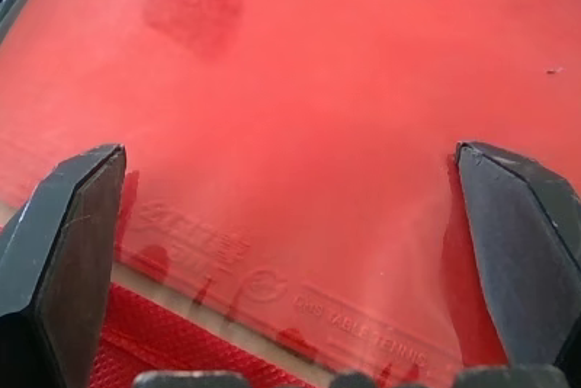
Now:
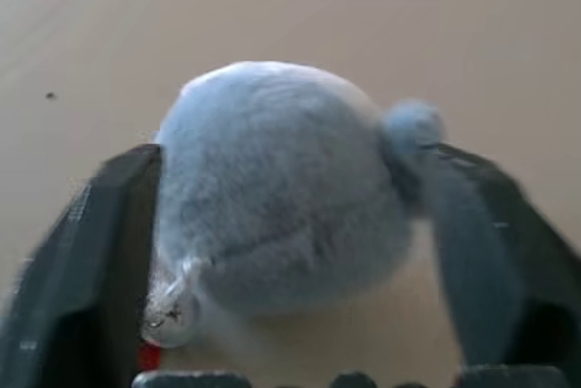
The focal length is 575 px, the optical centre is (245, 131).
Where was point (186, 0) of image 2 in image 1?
out of view
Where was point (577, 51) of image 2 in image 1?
out of view
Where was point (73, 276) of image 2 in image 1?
on the gripper
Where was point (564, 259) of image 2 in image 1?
on the gripper
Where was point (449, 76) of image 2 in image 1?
out of view
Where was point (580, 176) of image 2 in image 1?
out of view
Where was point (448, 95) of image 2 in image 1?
out of view
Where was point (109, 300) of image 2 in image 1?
on the gripper
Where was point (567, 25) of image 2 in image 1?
out of view
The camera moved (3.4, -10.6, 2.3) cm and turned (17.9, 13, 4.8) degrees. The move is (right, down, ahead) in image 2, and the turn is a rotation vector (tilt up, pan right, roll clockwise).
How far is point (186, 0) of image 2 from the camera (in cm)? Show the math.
In image 1: out of view, so can't triangulate
Depth by eye ≈ 30.1 cm
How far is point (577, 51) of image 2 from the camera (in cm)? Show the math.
In image 1: out of view, so can't triangulate
Depth by eye ≈ 27.1 cm
